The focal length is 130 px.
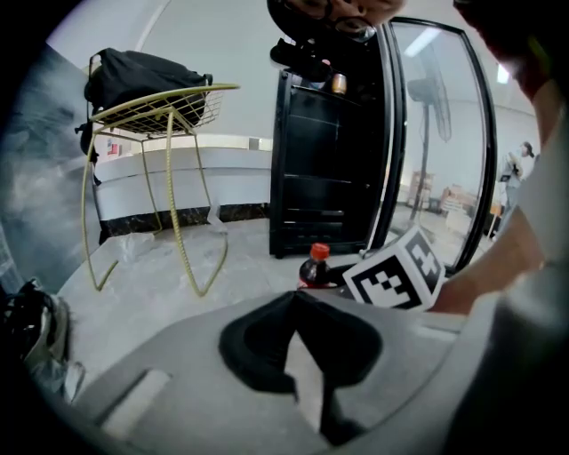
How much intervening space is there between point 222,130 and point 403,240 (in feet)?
3.242

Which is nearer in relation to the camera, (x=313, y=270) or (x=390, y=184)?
(x=313, y=270)

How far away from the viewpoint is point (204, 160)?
0.545 m

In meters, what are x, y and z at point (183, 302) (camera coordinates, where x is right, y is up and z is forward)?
(-0.247, -0.180, 0.240)

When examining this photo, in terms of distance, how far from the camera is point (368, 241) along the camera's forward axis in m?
0.481

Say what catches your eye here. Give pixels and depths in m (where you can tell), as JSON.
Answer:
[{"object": "bottle", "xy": [313, 267], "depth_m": 0.226}, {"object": "fridge", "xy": [329, 170], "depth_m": 0.645}, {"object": "yellow wire chair", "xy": [170, 107]}]

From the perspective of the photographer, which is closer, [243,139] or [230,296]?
[230,296]

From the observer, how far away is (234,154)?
0.603 metres

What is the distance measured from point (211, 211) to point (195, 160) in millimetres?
265

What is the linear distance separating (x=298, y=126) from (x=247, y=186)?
40.4cm

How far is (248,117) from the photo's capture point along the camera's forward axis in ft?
2.382

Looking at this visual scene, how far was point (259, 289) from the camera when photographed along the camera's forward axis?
31.4 centimetres

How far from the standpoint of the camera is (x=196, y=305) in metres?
0.242

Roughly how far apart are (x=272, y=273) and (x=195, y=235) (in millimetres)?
424

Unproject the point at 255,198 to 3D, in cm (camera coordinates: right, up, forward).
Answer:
(-19.8, 16.2, 77.2)

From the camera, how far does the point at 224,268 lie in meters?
0.370

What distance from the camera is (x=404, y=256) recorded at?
0.076m

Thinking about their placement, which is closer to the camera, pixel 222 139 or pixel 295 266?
pixel 295 266
